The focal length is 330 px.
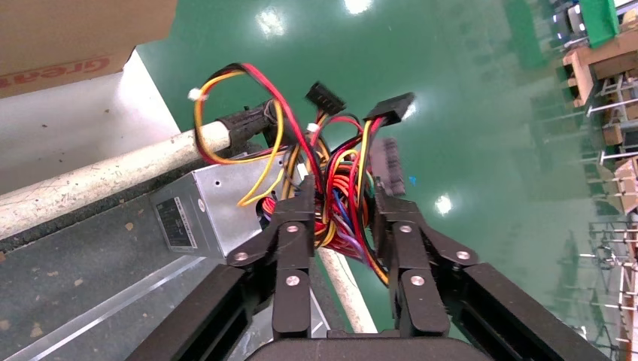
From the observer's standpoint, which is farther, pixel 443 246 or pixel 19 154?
pixel 19 154

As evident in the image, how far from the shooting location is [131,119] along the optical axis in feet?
1.41

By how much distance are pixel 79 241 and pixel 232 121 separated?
0.19 metres

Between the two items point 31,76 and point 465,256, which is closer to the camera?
point 465,256

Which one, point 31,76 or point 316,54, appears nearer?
point 31,76

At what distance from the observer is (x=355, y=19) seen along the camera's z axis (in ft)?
6.09

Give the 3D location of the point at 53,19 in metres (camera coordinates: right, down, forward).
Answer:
(-0.188, -0.116, 0.228)

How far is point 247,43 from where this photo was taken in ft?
4.70

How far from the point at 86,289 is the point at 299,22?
158.2 centimetres

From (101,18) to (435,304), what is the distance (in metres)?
0.31

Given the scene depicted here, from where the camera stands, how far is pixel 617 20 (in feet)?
12.96

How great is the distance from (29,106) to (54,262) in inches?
7.48

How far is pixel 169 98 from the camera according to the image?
1224 millimetres

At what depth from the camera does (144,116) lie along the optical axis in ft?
1.44

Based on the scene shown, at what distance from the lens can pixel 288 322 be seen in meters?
0.08

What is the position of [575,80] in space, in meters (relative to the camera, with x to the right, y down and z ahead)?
(3.330, -1.349, 4.246)

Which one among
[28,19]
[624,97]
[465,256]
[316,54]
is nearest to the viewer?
[465,256]

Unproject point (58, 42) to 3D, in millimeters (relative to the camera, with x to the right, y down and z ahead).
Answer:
(-202, -109, 250)

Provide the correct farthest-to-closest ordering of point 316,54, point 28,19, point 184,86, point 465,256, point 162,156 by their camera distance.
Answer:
point 316,54 > point 184,86 > point 162,156 > point 28,19 > point 465,256

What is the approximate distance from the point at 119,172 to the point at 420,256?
0.834 ft

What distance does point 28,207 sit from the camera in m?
0.23

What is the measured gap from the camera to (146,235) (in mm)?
352

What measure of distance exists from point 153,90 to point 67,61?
18.1 centimetres
